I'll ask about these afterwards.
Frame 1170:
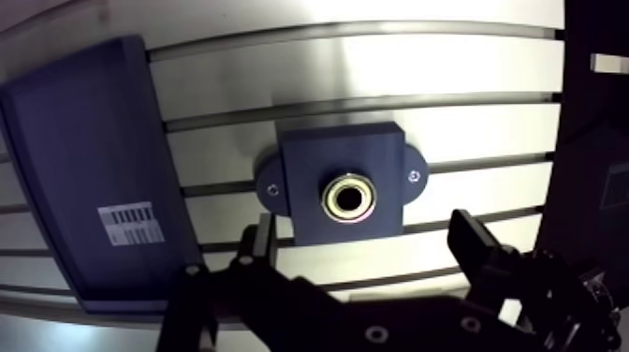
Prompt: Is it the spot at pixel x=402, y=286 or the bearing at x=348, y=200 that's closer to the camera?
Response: The bearing at x=348, y=200

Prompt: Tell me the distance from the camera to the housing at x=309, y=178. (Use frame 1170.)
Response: 22.0 cm

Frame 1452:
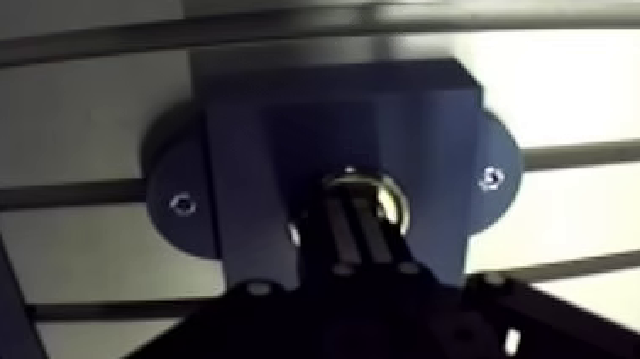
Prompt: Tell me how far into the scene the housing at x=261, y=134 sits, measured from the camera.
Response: 16.8 cm

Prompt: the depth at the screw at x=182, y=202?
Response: 19.4 cm

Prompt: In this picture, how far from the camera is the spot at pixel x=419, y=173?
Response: 18.0 cm

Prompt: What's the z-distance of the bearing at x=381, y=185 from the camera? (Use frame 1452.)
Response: 17.6 cm

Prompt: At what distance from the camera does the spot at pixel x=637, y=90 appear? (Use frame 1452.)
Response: 20.4 cm

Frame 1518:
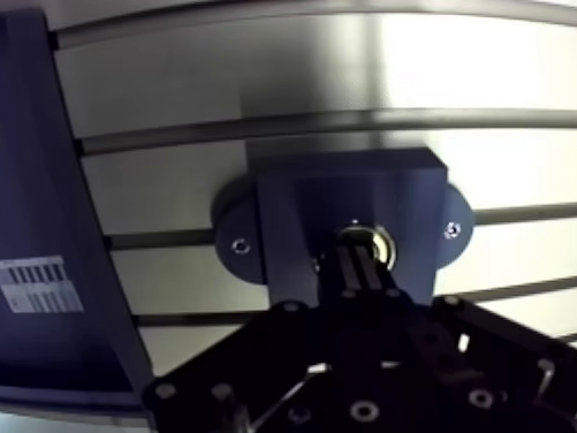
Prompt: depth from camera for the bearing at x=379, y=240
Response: 17.4 cm

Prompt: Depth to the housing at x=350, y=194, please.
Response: 16.7 cm

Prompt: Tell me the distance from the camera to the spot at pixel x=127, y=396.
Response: 21.8 cm

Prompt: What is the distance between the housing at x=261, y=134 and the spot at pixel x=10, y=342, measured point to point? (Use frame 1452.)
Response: 11.8 cm

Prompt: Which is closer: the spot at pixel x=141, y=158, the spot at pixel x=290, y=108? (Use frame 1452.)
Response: The spot at pixel x=290, y=108

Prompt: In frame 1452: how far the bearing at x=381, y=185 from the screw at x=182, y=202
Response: 6.1 cm

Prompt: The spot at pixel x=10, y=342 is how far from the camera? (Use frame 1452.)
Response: 20.1 cm

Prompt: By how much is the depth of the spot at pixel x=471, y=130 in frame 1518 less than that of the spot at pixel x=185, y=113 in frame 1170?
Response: 4.5 cm

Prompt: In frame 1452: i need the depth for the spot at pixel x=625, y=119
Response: 20.9 cm

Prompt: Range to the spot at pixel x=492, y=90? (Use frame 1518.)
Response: 17.2 cm

